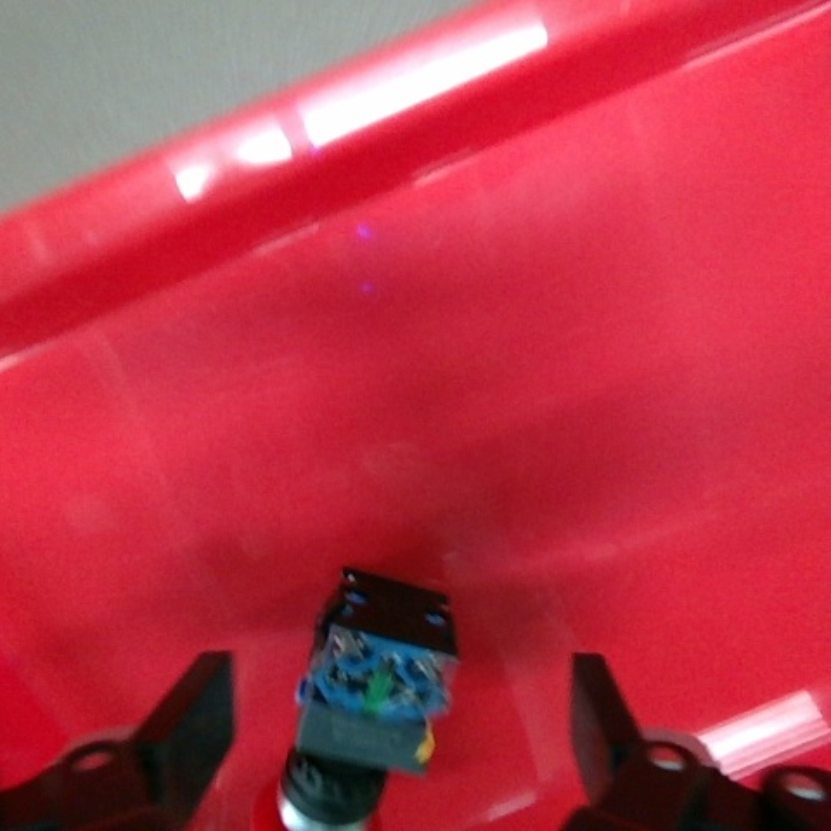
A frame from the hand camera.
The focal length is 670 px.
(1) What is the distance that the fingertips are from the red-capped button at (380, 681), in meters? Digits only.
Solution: 0.007
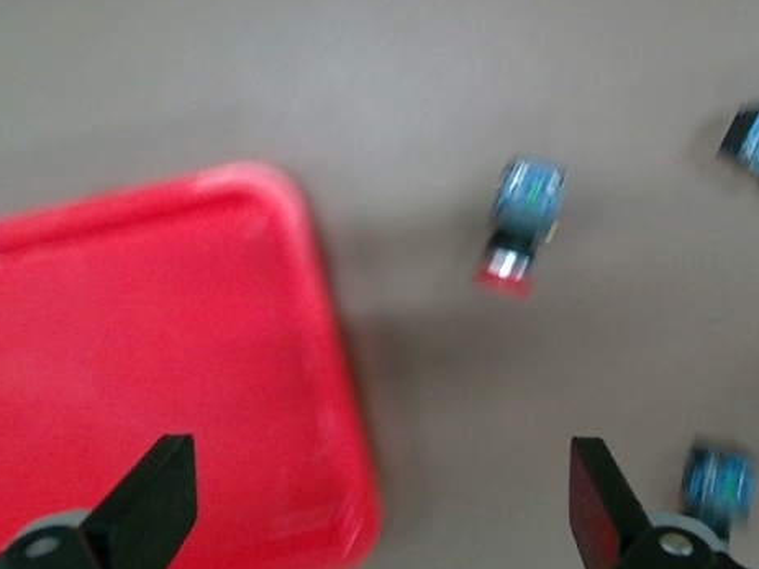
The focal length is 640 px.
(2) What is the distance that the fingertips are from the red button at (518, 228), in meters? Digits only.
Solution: 0.245
